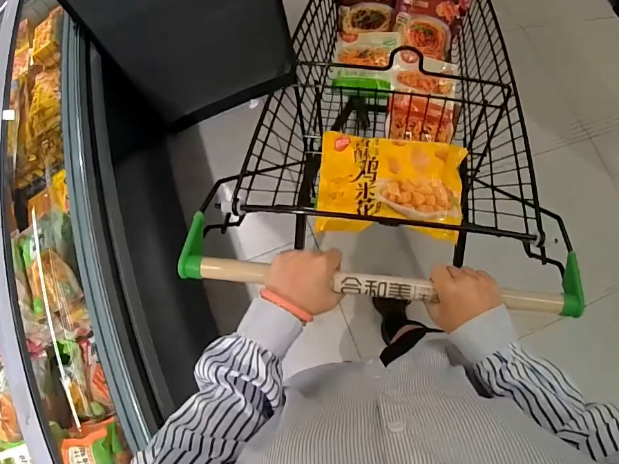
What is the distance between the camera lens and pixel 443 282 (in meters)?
0.46

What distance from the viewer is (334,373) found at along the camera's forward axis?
1.658 feet

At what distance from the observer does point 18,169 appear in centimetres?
108.7

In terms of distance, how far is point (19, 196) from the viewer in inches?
45.45

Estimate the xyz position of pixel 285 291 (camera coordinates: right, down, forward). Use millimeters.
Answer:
(-28, 68, 489)

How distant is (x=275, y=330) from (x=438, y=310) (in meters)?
0.19

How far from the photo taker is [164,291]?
1380mm

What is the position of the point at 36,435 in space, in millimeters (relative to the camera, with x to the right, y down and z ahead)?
(-468, 313, 538)

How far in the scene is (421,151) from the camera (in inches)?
28.33

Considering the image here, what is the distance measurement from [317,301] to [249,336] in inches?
3.50

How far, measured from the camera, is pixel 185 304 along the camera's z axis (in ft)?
4.56

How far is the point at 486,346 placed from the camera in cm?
43.7

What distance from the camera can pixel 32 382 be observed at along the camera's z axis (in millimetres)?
589

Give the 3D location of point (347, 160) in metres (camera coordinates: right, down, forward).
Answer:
(0.063, -0.121, 0.714)

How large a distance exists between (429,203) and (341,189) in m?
0.15

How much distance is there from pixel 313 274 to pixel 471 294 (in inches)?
7.14
